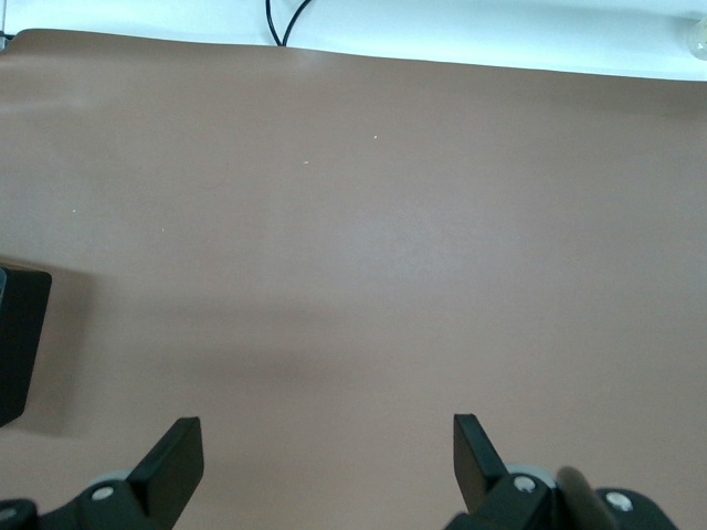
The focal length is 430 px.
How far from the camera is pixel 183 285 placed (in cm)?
64.6

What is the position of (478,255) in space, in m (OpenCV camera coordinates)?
(0.189, -0.017, 0.658)

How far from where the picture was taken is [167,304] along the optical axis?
645 mm

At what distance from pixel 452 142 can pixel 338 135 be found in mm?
175

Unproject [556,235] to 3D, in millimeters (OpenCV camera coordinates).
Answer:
(310, -48, 660)

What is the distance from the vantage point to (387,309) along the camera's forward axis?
2.145 feet

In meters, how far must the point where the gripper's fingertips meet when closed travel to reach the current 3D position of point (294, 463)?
0.544

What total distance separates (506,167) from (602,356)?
33.0 centimetres

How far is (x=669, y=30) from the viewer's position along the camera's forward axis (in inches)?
26.18

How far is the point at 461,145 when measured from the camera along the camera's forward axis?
2.159 feet

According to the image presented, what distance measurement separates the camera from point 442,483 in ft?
2.136

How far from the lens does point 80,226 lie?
0.643m

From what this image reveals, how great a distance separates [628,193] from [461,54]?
13.36 inches

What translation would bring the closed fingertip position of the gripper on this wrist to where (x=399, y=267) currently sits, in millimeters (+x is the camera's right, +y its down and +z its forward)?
(77, -58, 491)

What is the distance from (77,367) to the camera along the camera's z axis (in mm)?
642

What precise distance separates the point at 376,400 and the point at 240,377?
8.24 inches

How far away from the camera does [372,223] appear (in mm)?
655

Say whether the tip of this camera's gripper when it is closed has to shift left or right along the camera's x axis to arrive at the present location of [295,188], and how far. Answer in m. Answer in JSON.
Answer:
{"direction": "left", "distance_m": 0.082}

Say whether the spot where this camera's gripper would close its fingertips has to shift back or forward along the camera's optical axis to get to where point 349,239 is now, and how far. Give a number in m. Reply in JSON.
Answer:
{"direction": "forward", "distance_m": 0.490}

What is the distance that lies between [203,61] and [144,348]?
1.467ft

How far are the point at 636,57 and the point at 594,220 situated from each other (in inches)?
10.41

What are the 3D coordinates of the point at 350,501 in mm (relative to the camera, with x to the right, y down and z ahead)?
(-8, 358, 647)
